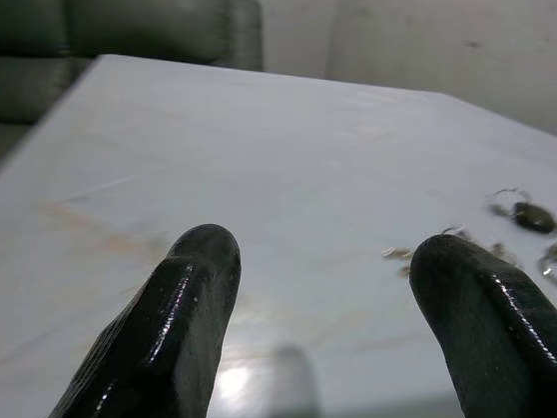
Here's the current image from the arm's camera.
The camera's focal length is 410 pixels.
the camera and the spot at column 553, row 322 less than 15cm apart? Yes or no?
Yes
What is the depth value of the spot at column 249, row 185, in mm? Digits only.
316
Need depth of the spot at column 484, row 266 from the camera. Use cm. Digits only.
7.6
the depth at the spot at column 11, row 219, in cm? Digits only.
22.7
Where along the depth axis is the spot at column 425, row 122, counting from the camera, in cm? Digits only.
71.6
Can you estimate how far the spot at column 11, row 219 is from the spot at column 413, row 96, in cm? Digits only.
85.5
